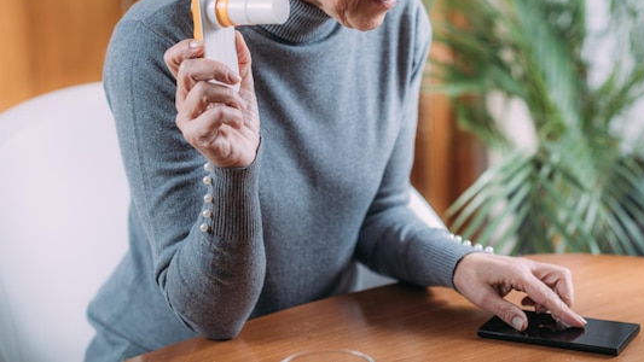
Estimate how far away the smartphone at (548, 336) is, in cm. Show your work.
Opposite edges: (483, 323), (632, 341)
Actual span across the view: about 16.3 cm
Span in the image = sqrt((632 - 483)^2 + (341 - 323)^2) = 150 px
Focal length: about 1000 px
Distance = focal length * actual span / span in the image = 1000 * 16.3 / 150 = 108.7 cm
